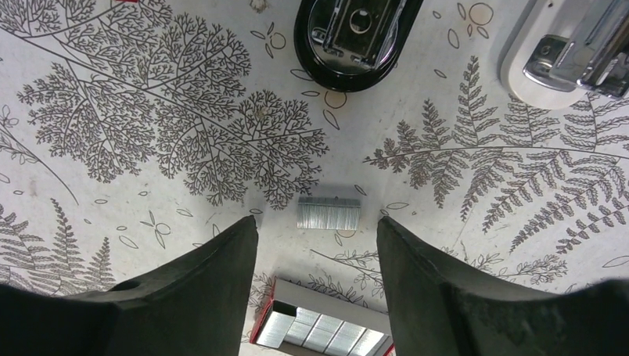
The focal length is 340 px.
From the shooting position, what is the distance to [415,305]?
3.46 inches

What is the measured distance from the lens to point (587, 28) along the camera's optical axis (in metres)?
0.09

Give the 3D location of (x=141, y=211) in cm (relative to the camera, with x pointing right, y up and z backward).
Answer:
(-7.9, -1.5, -15.5)

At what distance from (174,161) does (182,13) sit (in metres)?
0.06

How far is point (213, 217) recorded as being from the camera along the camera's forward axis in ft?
0.51

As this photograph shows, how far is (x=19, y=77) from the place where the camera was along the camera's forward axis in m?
0.13

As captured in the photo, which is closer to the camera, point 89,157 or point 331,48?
point 331,48

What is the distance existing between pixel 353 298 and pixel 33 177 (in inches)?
6.26

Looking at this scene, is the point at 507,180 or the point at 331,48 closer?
the point at 331,48

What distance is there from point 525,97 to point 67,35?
0.536 ft

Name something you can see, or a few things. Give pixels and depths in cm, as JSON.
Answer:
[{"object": "stapler", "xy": [350, 29], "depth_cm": 8.5}]

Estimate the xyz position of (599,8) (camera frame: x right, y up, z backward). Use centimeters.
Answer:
(7.7, 4.6, -9.1)

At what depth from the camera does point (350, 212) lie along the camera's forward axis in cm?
14.8

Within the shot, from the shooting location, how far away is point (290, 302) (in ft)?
0.53

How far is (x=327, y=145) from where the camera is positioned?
136 mm

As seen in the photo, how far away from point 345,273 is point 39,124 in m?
0.15

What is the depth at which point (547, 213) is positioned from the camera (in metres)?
0.14

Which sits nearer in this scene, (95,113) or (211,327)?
(211,327)
